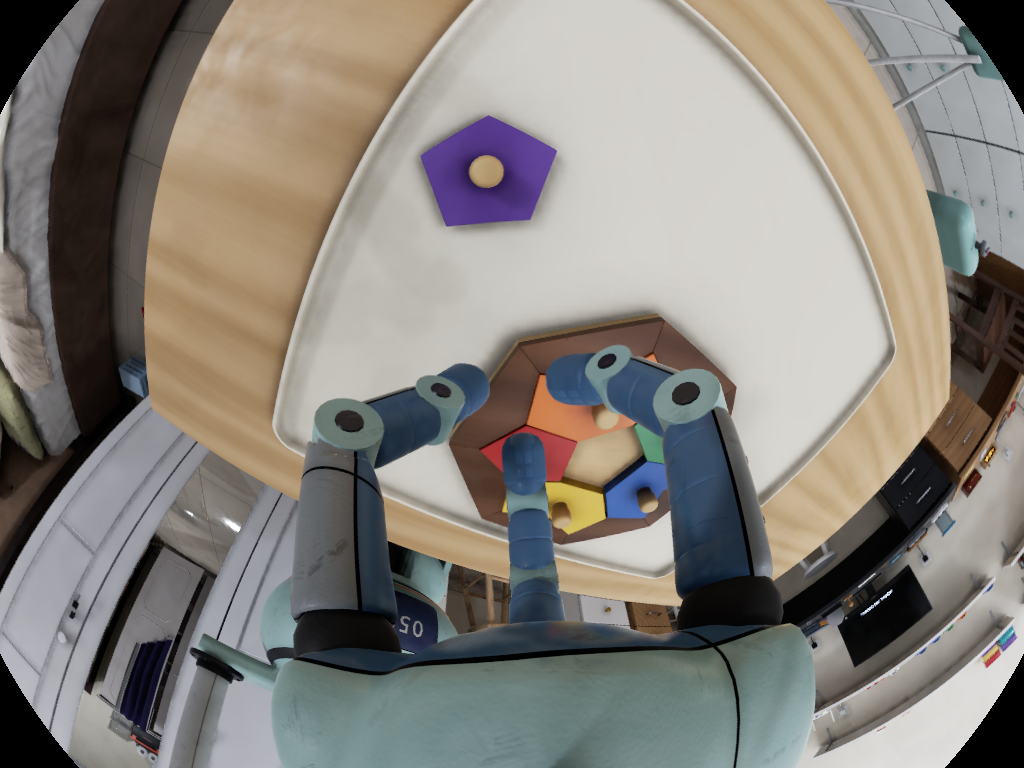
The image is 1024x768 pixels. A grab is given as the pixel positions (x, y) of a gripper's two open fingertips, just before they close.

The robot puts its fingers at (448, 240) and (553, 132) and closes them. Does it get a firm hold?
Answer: Yes

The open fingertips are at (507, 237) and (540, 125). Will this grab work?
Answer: Yes

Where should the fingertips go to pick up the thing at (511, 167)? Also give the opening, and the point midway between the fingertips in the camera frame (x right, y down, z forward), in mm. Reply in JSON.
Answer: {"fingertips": [[492, 105], [499, 235]], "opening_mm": 68, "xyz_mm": [-8, -104, 148]}

